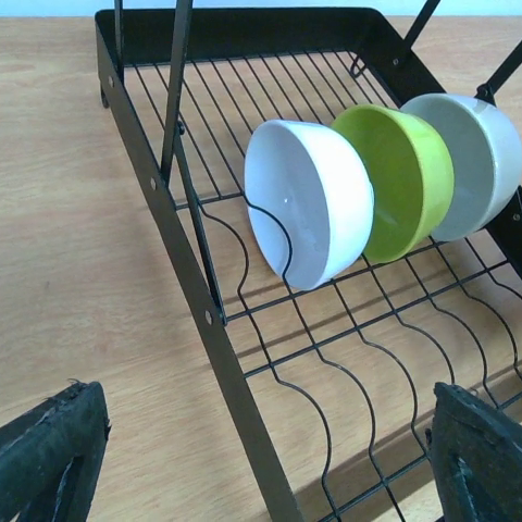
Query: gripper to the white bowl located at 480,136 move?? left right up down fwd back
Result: 14.6 centimetres to the right, then 2.0 centimetres up, then 23.0 centimetres forward.
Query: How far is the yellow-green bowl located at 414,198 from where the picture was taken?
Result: 26.8 centimetres.
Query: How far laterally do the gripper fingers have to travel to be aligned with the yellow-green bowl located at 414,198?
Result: 9.2 centimetres to the right.
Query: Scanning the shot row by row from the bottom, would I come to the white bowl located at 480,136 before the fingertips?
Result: No.
